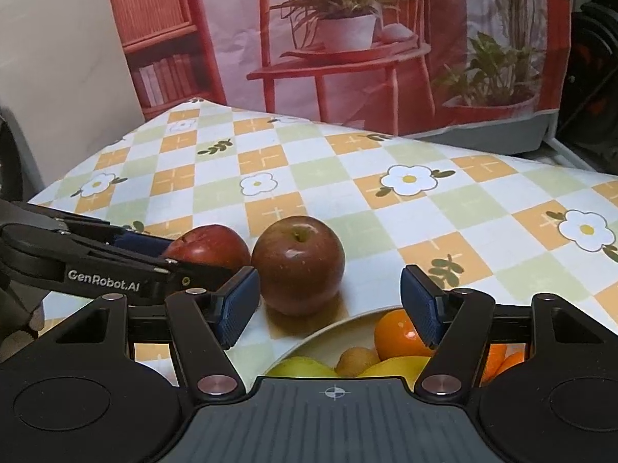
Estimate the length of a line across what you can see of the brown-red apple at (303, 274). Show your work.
Real size ≈ 6.5 cm
Edges: (284, 218), (316, 312)
Apparent size = sqrt((316 - 284)^2 + (312 - 218)^2) = 99 px
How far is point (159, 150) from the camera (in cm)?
49.6
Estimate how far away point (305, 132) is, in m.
0.49
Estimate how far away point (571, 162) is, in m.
1.11
